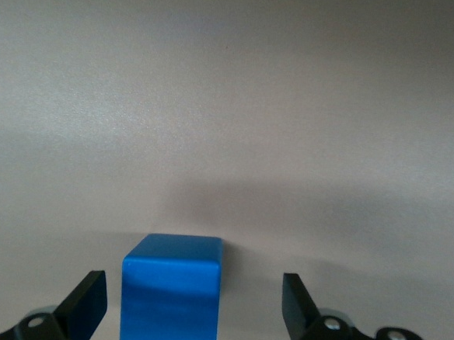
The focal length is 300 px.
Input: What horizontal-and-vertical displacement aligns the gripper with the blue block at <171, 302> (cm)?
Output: Left 1.2 centimeters and down 0.2 centimeters
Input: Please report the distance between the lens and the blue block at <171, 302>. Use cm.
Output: 14.6 centimeters
